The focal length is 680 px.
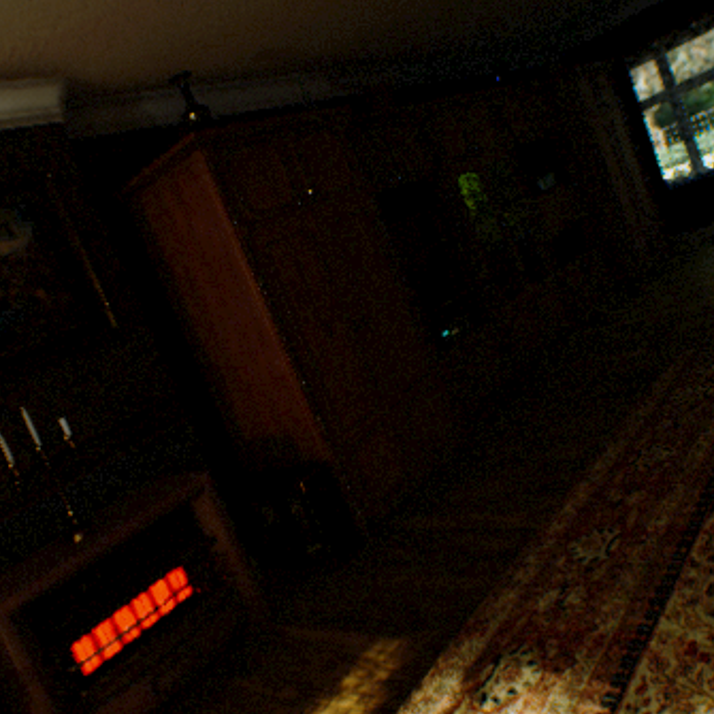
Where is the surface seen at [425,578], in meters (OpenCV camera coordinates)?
(0.32, 1.11, 3.48)

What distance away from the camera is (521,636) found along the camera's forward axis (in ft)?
8.85

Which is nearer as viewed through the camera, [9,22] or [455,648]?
[455,648]

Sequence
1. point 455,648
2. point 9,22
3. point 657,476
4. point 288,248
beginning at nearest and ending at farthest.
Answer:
point 455,648 → point 9,22 → point 657,476 → point 288,248

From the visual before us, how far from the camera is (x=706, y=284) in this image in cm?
705

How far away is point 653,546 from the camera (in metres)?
2.97

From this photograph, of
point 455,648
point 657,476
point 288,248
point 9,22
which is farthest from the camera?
point 288,248

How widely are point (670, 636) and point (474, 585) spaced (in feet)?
3.23

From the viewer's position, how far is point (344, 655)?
3074 millimetres

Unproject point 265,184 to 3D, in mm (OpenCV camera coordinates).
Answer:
(-579, -1047, 4088)

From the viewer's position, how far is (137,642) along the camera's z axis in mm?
3205

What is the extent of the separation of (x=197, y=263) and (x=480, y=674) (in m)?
2.76

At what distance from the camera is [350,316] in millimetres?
4429

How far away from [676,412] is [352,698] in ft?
8.56

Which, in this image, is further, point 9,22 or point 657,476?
point 657,476

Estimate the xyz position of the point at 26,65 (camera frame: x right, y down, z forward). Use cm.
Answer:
(-175, -153, 342)

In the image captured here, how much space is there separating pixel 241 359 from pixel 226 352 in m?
0.13

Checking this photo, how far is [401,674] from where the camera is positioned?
2.79 meters

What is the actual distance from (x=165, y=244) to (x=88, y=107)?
1.01 m

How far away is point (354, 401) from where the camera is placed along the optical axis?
169 inches

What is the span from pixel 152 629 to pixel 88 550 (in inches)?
24.1

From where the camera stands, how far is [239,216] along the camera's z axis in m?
3.90
